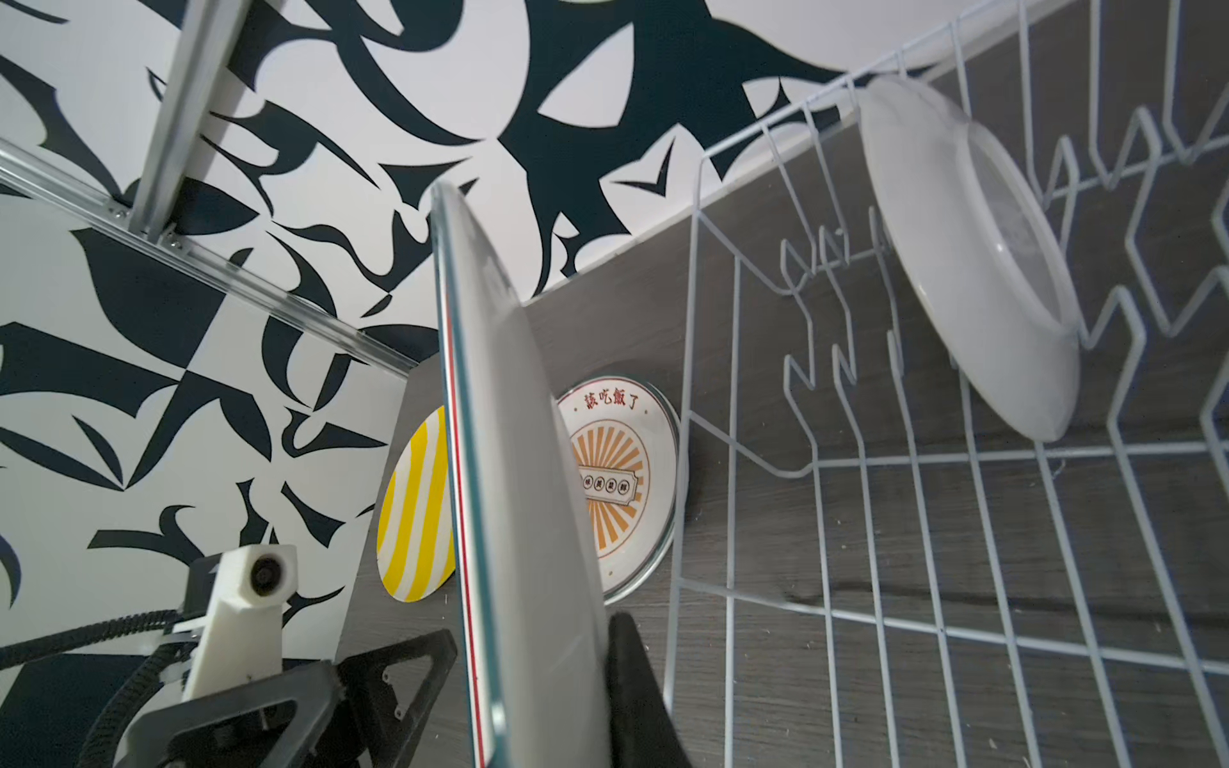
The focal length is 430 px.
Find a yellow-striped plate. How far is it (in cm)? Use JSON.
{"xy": [416, 558], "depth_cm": 56.2}
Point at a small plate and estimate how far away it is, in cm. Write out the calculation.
Location: (970, 230)
Edges: (890, 74), (1066, 427)
Span in the image = √((1066 - 890)² + (427 - 74)²) = 394 px
True span ≈ 16.7 cm
Depth = focal length × true span / span in the image = 430 × 16.7 / 394 = 18.2 cm
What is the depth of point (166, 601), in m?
0.55
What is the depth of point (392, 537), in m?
0.62
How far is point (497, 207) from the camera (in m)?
0.56
